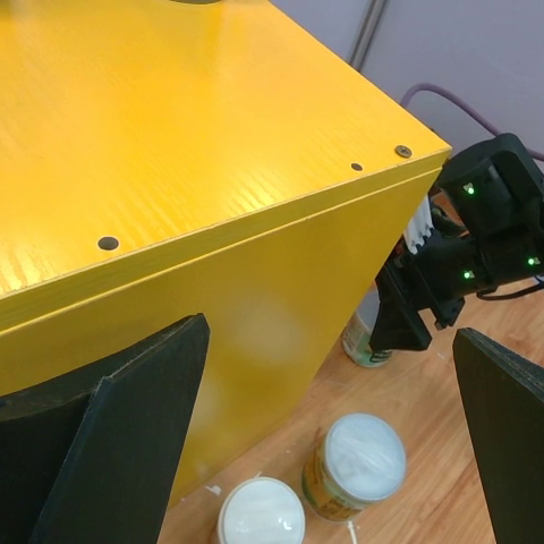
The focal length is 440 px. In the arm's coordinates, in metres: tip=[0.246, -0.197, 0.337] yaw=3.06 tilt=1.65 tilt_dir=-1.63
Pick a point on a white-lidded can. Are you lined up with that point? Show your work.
White-lidded can: pixel (262, 512)
Spot straight below the gripper: (229, 529)
Gap right in the picture: about 0.024 m
Gap up in the picture: about 0.014 m
Picture right, in the arm's axes = (cos(yaw), sin(yaw)) = (cos(3.06), sin(3.06)) = (-0.997, 0.082)
Picture up, in the arm's axes = (-sin(yaw), cos(yaw)) = (-0.082, -0.997)
Move = gap right * picture right + gap up * picture up = 0.024 * (-0.997, 0.082) + 0.014 * (-0.082, -0.997) = (-0.025, -0.012) m
Target = tip + move = (0.246, -0.197) + (-0.025, -0.012) = (0.221, -0.209) m
Length of the move = sqrt((-0.025)^2 + (-0.012)^2) = 0.028 m
Lined up (within 0.02 m)? 0.028 >= 0.02, so no
